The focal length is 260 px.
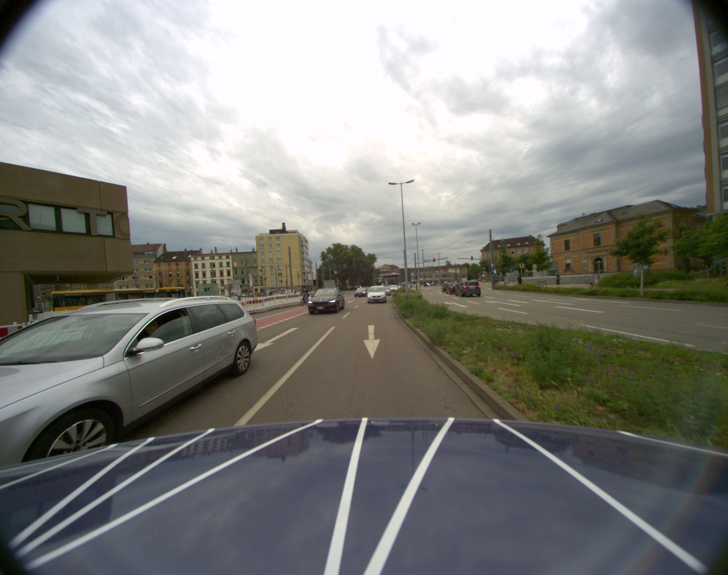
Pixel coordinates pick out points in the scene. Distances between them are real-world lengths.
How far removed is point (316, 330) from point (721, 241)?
2962cm

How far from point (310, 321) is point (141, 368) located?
10996 mm

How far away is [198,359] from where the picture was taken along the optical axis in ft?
11.7

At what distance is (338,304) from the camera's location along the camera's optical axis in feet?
55.1

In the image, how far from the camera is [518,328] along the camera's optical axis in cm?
787

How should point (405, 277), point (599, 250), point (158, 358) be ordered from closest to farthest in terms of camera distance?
point (158, 358), point (405, 277), point (599, 250)

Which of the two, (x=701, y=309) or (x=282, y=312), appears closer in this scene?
(x=701, y=309)

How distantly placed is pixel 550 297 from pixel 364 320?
1885 centimetres

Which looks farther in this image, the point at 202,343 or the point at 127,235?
the point at 127,235

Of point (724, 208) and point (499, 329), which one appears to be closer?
point (499, 329)

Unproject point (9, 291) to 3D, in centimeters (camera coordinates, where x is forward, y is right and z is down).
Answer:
(1083, -1510, 4)

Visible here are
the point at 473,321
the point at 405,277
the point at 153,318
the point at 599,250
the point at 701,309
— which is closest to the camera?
the point at 153,318

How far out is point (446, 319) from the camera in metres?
11.1

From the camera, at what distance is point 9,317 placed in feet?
35.6

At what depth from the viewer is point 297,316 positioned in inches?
632

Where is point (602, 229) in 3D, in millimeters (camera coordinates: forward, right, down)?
(50196, 46520, -11917)

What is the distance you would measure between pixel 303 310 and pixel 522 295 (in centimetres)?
2187

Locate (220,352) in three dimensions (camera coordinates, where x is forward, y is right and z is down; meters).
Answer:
(4.12, -2.33, 1.00)

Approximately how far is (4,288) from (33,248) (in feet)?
6.39

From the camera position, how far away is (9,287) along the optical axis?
35.6ft

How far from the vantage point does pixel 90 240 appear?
12707 millimetres

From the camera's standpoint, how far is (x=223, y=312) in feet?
15.6

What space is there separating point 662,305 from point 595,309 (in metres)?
4.42
